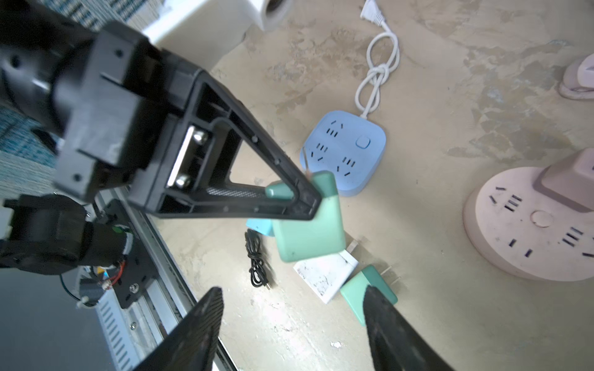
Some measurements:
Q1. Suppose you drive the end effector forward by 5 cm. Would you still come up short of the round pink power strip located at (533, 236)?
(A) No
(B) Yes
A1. B

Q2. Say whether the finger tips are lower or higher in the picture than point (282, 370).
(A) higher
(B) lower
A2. A

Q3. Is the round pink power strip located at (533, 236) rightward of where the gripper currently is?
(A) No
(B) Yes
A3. B

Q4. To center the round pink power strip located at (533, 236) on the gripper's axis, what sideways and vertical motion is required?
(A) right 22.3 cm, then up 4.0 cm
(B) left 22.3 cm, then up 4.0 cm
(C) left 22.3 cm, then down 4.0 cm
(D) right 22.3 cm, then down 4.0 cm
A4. D

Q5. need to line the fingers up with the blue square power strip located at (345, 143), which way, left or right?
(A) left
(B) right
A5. B

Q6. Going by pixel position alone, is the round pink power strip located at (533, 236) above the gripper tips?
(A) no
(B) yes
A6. B

